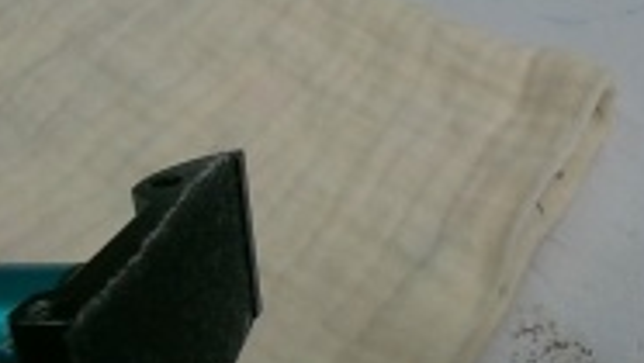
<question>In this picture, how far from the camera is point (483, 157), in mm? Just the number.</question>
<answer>181</answer>
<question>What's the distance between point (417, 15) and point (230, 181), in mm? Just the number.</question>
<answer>129</answer>
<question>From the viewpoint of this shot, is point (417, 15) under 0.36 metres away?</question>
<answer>Yes</answer>
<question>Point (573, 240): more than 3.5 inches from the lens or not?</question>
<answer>Yes</answer>
